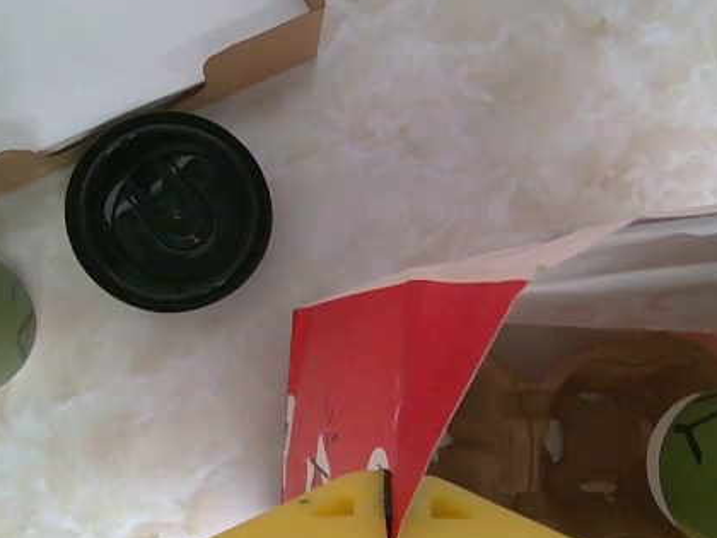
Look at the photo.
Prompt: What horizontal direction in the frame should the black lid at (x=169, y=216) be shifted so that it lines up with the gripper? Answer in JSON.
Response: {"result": "right"}

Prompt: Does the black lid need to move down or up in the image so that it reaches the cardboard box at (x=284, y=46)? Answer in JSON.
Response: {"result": "up"}

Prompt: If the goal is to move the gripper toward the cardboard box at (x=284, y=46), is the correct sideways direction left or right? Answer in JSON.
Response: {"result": "left"}

